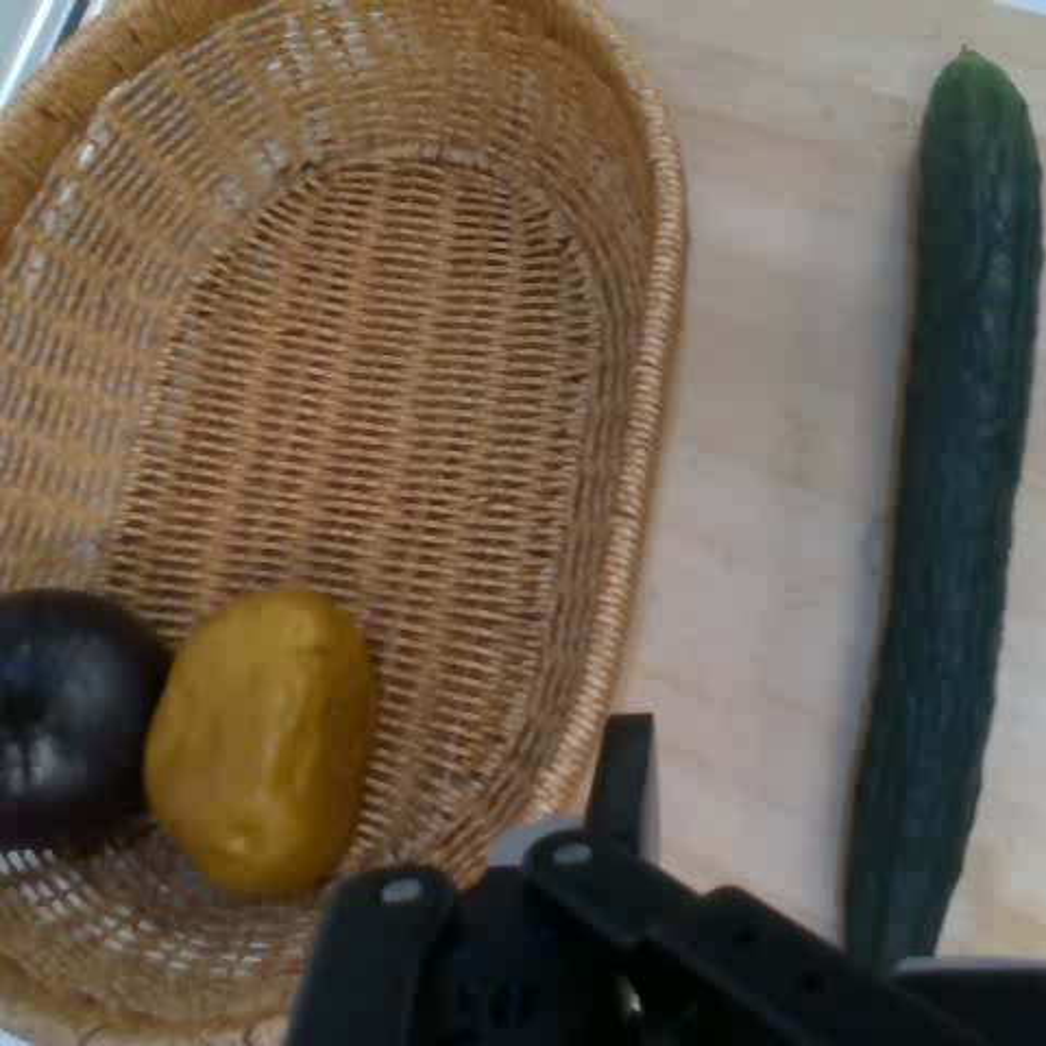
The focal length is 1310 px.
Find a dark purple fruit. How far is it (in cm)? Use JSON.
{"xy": [66, 715], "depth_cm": 39.3}
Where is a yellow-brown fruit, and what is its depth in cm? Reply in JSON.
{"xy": [264, 744], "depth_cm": 38.6}
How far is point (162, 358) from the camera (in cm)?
49.0
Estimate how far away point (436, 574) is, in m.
0.44
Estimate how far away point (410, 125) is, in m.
0.49
